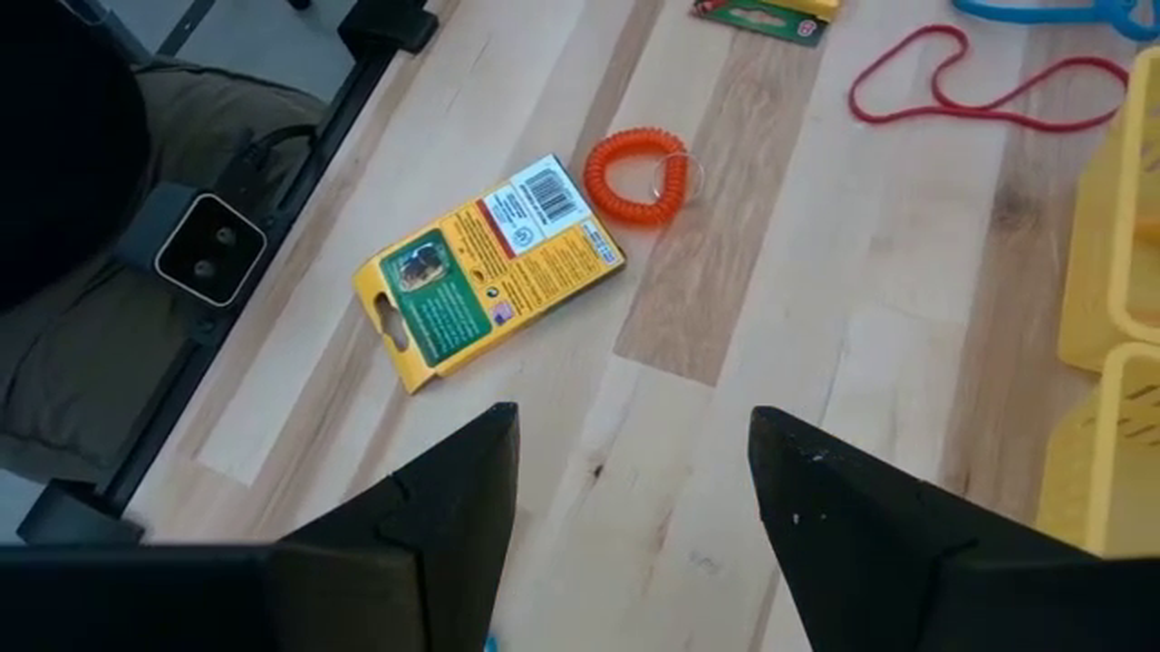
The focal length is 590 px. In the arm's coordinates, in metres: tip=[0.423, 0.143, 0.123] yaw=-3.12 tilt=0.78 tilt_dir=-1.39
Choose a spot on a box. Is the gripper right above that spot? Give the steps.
Box: pixel (457, 287)
Going straight down, the gripper lands at: (660, 507)
Error right in the picture ≈ -0.086 m
Error up in the picture ≈ 0.096 m
Picture right, in the arm's axes = (cos(yaw), sin(yaw)) = (cos(-3.12), sin(-3.12)) = (-1.000, -0.022)
Picture up, in the arm's axes = (-sin(yaw), cos(yaw)) = (0.022, -1.000)
Move = error right * picture right + error up * picture up = -0.086 * (-1.000, -0.022) + 0.096 * (0.022, -1.000) = (0.088, -0.094) m
Target = tip + move = (0.423, 0.143) + (0.088, -0.094) = (0.511, 0.049) m
Length of the move = sqrt(0.088^2 + (-0.094)^2) = 0.129 m
Lined up (within 0.02 m)? 0.129 >= 0.02, so no
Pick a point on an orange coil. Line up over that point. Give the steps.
Orange coil: pixel (646, 142)
Going straight down, the gripper lands at: (660, 507)
Error right in the picture ≈ 0.002 m
Error up in the picture ≈ 0.170 m
Picture right, in the arm's axes = (cos(yaw), sin(yaw)) = (cos(-3.12), sin(-3.12)) = (-1.000, -0.022)
Picture up, in the arm's axes = (-sin(yaw), cos(yaw)) = (0.022, -1.000)
Move = error right * picture right + error up * picture up = 0.002 * (-1.000, -0.022) + 0.170 * (0.022, -1.000) = (0.002, -0.170) m
Target = tip + move = (0.423, 0.143) + (0.002, -0.170) = (0.425, -0.027) m
Length of the move = sqrt(0.002^2 + (-0.170)^2) = 0.170 m
Already lined up (within 0.02 m)? 0.170 >= 0.02, so no
